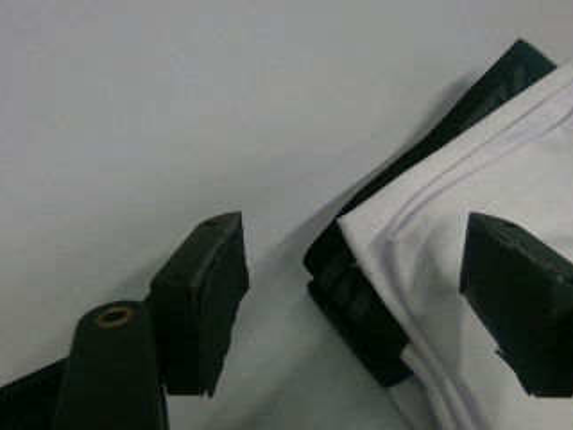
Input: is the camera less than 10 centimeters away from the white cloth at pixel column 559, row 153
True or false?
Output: False
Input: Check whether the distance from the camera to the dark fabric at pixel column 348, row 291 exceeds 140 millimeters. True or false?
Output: False
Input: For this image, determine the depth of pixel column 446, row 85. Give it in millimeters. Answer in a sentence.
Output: Measured from the camera, pixel column 446, row 85 is 194 millimeters away.
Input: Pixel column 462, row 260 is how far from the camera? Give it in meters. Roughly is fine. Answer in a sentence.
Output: Pixel column 462, row 260 appears at a camera distance of 0.09 meters.
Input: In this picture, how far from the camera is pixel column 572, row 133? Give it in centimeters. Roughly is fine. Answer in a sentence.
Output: Along the camera's viewing axis, pixel column 572, row 133 is 14 centimeters out.
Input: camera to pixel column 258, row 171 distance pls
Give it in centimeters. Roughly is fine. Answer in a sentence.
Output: Measured from the camera, pixel column 258, row 171 is 15 centimeters away.
